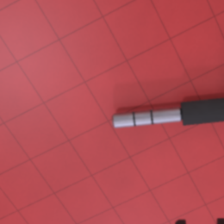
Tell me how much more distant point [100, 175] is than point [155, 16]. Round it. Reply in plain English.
Along the optical axis, point [100, 175] lies beyond point [155, 16] by 3cm.

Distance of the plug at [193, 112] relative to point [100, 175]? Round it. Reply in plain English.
Straight-line distance, point [100, 175] to the plug at [193, 112]: 5cm.

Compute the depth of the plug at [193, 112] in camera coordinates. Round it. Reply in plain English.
The camera sees the plug at [193, 112] at a depth of 17cm.

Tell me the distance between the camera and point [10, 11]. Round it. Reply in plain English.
Point [10, 11] has a depth from the camera of 17cm.

